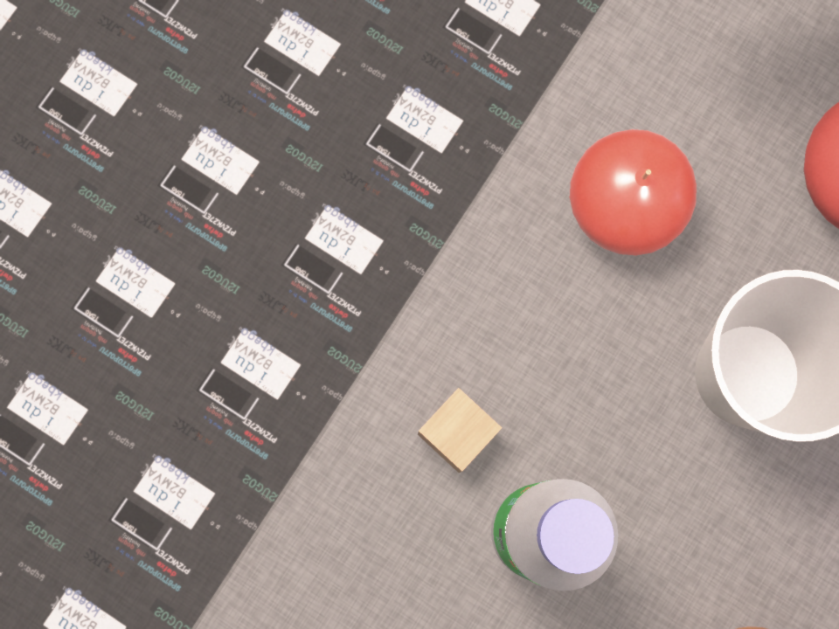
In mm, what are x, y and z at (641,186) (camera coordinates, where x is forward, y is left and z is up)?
(616, -109, 63)

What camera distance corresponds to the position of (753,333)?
662 mm

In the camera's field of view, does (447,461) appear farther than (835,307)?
Yes

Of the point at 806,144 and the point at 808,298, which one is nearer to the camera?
the point at 808,298

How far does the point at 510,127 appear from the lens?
1.44 metres

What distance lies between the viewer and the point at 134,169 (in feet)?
4.65

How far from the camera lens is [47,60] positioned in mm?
1434

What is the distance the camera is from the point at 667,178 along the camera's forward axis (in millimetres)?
618

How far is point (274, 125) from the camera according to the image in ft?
4.69

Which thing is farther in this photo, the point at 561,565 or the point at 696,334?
the point at 696,334

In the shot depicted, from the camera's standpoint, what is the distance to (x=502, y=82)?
1443mm

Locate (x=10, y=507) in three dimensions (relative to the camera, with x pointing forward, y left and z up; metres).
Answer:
(1.355, 0.440, -0.207)

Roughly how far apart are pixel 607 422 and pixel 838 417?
0.392 ft

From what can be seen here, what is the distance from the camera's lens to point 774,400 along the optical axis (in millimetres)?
656

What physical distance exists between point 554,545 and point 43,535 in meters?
0.97

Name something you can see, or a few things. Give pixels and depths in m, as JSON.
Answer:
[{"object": "cube", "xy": [459, 431], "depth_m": 0.624}]

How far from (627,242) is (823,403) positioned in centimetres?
12.4

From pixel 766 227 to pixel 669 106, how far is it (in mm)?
84
